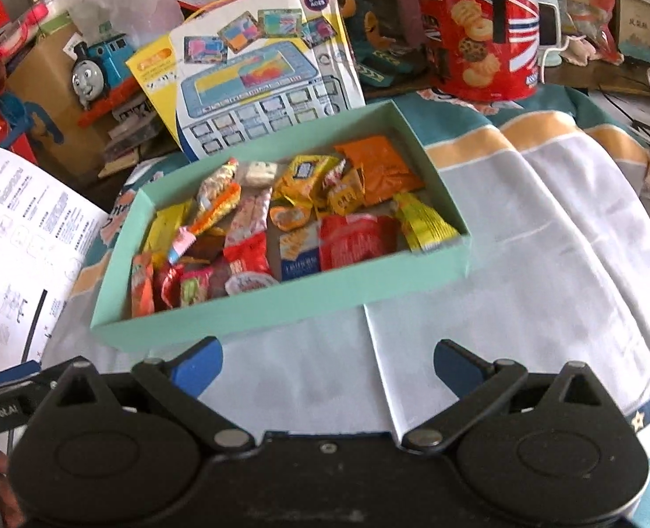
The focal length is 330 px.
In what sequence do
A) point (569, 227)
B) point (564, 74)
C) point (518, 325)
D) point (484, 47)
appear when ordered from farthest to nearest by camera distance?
point (564, 74) > point (484, 47) > point (569, 227) > point (518, 325)

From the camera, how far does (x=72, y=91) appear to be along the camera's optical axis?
0.51 meters

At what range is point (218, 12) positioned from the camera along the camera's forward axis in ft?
1.03

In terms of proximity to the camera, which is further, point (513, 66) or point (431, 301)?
point (513, 66)

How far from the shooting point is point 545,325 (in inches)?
8.65

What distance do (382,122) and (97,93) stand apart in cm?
59.3

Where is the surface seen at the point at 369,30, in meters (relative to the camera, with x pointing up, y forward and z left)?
(0.482, 0.546, -0.090)

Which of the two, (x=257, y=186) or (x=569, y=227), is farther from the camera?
(x=257, y=186)

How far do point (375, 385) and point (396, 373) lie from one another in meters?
0.02

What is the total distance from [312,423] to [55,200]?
0.61m

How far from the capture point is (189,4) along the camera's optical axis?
566mm

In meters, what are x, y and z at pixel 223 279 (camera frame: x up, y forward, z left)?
(-0.015, 0.317, 0.101)

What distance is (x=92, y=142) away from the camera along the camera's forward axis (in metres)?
0.63

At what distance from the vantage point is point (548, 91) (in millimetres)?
389

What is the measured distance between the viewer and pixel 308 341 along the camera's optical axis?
0.28 metres

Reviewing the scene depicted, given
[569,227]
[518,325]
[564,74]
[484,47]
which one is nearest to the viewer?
[518,325]

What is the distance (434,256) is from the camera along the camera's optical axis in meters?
0.24

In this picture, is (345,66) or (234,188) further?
(345,66)

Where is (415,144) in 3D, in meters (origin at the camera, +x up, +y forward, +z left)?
(0.127, 0.324, -0.096)

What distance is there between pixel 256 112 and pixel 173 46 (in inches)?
6.59

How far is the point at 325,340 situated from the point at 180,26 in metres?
0.43

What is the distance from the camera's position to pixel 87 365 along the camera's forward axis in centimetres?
7.2

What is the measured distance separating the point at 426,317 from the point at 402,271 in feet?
0.15
